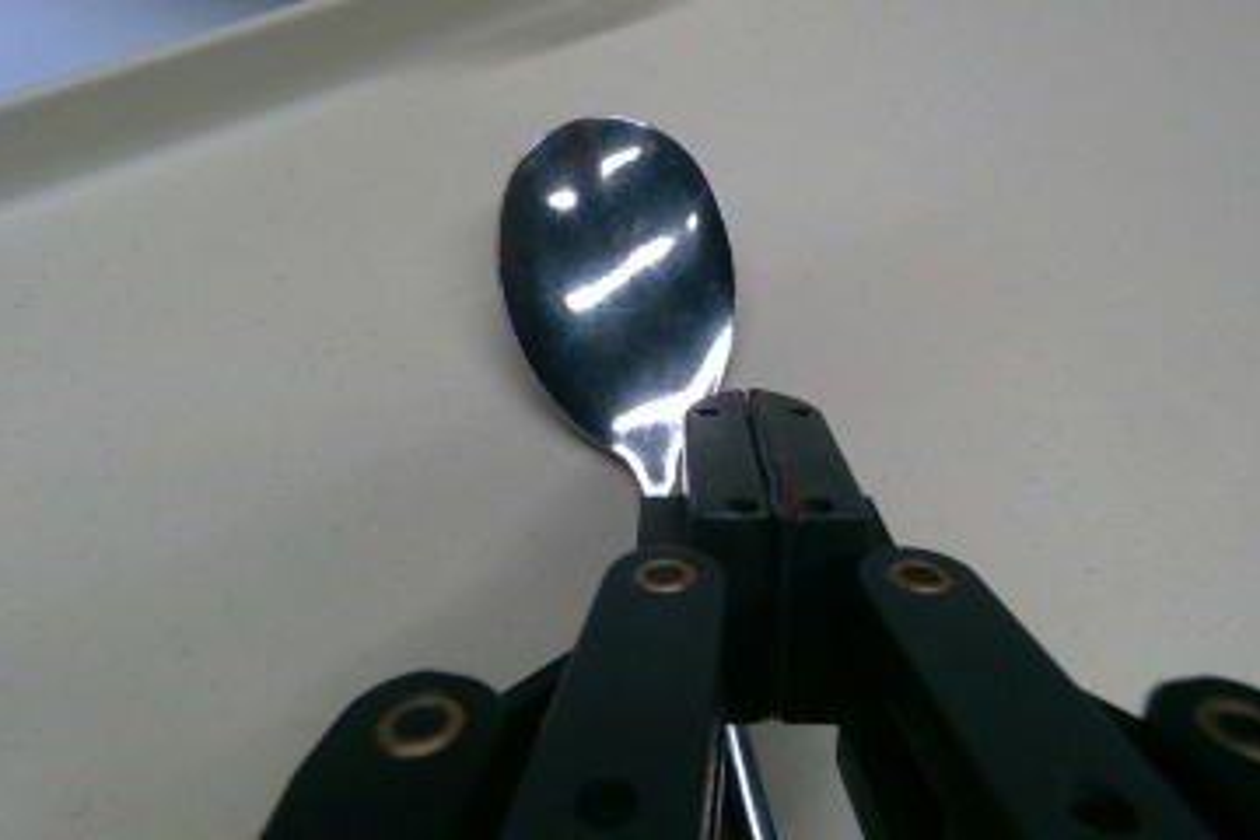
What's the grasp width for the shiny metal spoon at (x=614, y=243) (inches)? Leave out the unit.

1.2

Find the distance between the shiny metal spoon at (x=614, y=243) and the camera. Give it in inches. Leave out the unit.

4.0

